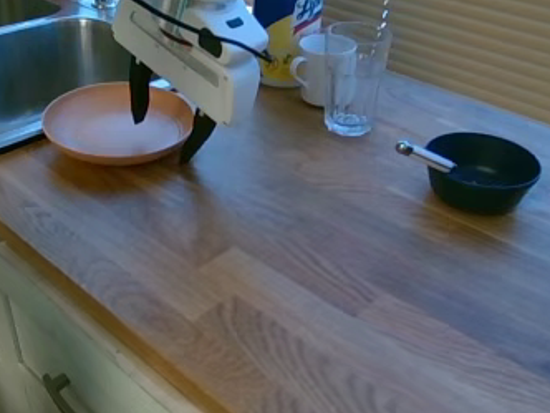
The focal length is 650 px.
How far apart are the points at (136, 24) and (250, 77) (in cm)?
15.7
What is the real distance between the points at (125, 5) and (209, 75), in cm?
13.7
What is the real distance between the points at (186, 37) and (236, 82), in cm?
6.7
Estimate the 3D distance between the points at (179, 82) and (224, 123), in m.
0.073
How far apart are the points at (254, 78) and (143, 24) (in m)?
0.150
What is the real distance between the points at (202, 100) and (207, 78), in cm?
2.6
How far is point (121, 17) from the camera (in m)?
0.743
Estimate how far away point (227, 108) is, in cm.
67.6
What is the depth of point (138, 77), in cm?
77.5
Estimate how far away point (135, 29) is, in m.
0.735
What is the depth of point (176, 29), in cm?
65.5
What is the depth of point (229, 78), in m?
0.654
